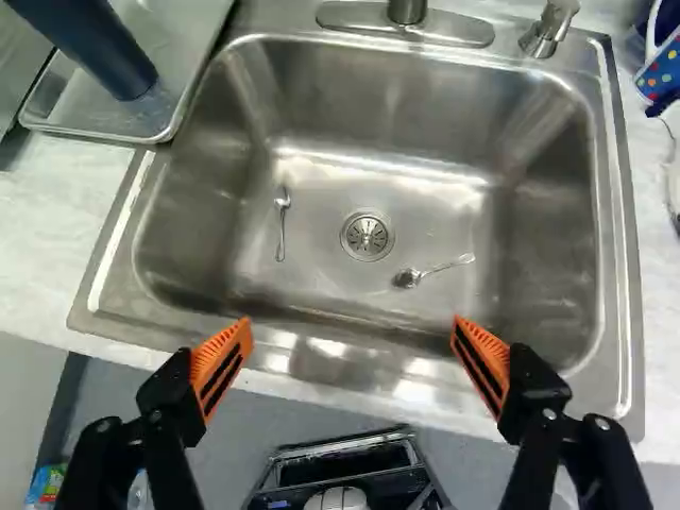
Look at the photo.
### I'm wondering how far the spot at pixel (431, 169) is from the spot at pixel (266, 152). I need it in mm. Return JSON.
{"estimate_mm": 344}

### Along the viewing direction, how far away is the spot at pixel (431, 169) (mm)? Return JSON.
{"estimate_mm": 528}

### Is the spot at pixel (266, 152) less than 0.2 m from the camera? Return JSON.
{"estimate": false}

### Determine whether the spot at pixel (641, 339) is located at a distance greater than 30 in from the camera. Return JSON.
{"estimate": false}

